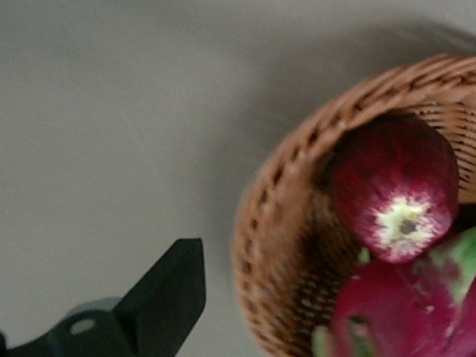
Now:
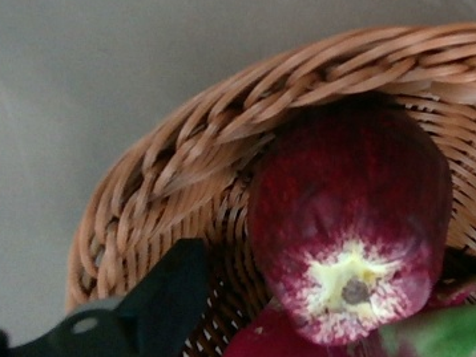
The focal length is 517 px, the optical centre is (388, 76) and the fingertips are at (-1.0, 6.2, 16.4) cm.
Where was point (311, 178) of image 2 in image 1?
[366, 168]
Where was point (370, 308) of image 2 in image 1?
[417, 234]
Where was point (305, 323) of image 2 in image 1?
[382, 251]
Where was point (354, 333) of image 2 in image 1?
[412, 251]
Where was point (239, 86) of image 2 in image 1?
[312, 125]
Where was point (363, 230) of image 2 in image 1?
[402, 189]
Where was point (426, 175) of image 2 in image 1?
[434, 152]
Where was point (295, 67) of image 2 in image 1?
[342, 105]
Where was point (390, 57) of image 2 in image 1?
[395, 86]
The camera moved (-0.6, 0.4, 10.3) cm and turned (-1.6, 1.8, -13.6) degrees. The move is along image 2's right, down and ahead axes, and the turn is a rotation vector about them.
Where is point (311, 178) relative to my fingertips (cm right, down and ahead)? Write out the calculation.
In image 1: (366, 168)
Lens distortion: small
Without the rotation = (366, 168) rotated by (1.6, -1.8, 13.6) degrees = (331, 144)
Shift in y = 144 - 178 = -34 px
Pixels from centre = 144 - 76 = 68 px
Depth = (focal length * move down - pixels from centre * move ahead) / shift = (517 * 0.4 - 68 * 10.3) / (-34) = (206.8 - 700.4) / (-34) = -493.6 / (-34) = 14.5 cm
Right of the camera = (x - centre x) * depth / focal length = (311 - 388) * 14.5 / 517 = -2.2 cm
Down from the camera = (y - centre y) * depth / focal length = (178 - 76) * 14.5 / 517 = 2.9 cm
From the fingertips = (right, down, depth) - fingertips = (-2.2, 2.9, 14.5) - (-1.0, 6.2, 16.4) = (-1.2, -3.3, -1.9) cm
Between the fingers? no
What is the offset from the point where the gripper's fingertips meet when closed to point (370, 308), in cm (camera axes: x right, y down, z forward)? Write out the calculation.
In image 1: (417, 234)
Lens distortion: small
Without the rotation = (417, 234) rotated by (1.6, -1.8, 13.6) degrees = (365, 219)
Shift in y = 219 - 308 = -89 px
Pixels from centre = 219 - 76 = 143 px
Depth = (focal length * move down - pixels from centre * move ahead) / shift = (517 * 0.4 - 143 * 10.3) / (-89) = (206.8 - 1472.9) / (-89) = -1266.1 / (-89) = 14.2 cm
Right of the camera = (x - centre x) * depth / focal length = (370 - 388) * 14.2 / 517 = -0.5 cm
Down from the camera = (y - centre y) * depth / focal length = (308 - 76) * 14.2 / 517 = 6.4 cm
From the fingertips = (right, down, depth) - fingertips = (-0.5, 6.4, 14.2) - (-1.0, 6.2, 16.4) = (0.5, 0.2, -2.2) cm
Between the fingers? yes
